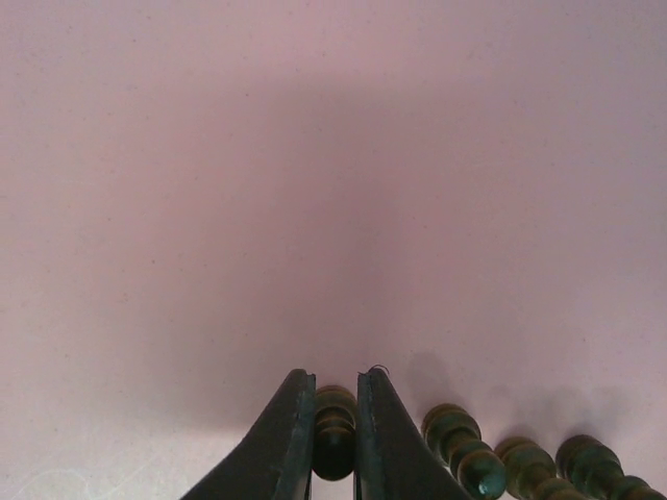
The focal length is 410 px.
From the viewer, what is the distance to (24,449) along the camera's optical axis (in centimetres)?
10.5

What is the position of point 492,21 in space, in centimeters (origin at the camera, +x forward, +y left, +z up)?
(11.6, -4.6, 6.6)

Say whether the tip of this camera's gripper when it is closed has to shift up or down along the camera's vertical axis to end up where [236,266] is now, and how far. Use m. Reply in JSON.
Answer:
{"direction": "up", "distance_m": 0.029}

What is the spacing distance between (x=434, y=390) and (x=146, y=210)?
0.093 meters

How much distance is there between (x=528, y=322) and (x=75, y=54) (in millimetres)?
144

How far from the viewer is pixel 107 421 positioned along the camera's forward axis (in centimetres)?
10.7

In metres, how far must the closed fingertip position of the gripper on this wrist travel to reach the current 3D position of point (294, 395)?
0.023

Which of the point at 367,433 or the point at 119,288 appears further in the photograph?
the point at 119,288

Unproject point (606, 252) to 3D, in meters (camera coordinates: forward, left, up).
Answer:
(0.119, -0.080, -0.001)

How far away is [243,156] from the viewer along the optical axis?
0.110m

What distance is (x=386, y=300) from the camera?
114 millimetres

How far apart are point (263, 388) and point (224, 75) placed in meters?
0.085

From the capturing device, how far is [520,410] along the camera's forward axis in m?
0.117

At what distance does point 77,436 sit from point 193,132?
0.282ft

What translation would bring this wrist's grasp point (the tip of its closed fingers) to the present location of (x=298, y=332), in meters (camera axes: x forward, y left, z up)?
(0.016, 0.011, 0.011)

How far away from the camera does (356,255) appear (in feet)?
0.370

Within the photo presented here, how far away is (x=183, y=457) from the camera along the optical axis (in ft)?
0.358

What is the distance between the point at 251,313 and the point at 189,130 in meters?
0.052

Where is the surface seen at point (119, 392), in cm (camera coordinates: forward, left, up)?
(10.7, 5.7, -3.8)

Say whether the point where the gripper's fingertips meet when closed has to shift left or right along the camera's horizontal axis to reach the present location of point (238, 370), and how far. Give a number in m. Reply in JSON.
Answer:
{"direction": "left", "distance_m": 0.027}

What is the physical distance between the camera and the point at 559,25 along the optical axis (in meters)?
0.118

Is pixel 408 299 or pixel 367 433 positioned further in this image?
pixel 408 299

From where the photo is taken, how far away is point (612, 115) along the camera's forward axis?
0.119m

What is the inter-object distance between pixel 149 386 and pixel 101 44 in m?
0.092

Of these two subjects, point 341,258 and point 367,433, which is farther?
point 341,258
